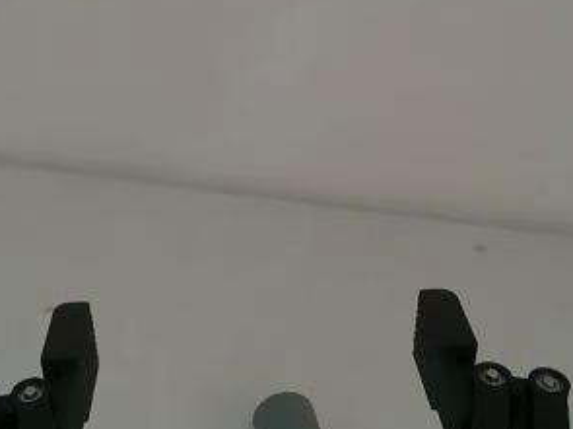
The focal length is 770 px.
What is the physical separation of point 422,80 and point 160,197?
0.195 meters

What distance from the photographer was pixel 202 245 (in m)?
0.486

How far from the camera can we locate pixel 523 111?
523 millimetres

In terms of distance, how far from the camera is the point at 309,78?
1.698 feet

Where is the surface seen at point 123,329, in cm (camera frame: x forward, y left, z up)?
(41.6, 8.9, -6.2)

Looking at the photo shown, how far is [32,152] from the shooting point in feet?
1.859

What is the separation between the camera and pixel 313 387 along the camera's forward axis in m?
0.396

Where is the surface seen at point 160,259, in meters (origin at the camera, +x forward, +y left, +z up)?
(0.470, 0.078, -0.027)

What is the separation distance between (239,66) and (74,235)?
158mm

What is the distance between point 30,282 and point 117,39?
0.584 feet

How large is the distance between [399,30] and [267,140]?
0.122 m

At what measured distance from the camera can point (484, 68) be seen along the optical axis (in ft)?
1.663

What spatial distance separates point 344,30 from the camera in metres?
0.496

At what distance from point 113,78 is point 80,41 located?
0.112 ft

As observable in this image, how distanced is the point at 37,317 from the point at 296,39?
240mm

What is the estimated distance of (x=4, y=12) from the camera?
1.650ft

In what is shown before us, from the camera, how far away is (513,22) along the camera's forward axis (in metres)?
0.488

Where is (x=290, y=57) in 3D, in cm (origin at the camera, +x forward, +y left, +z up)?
(51.0, -0.2, 10.6)
